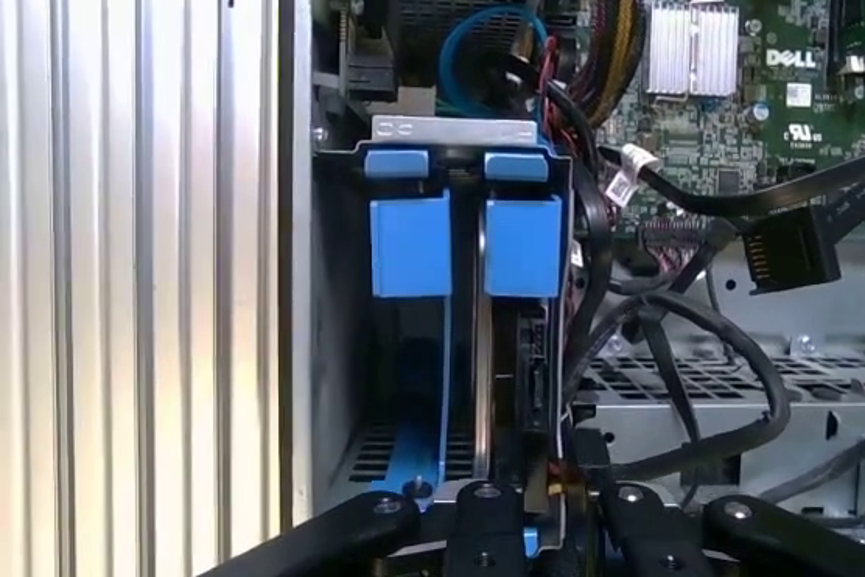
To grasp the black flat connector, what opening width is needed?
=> 0.015 m
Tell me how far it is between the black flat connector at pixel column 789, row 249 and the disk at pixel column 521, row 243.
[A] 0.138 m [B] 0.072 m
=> [B] 0.072 m
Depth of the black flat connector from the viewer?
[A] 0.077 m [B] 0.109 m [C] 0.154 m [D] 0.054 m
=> [B] 0.109 m
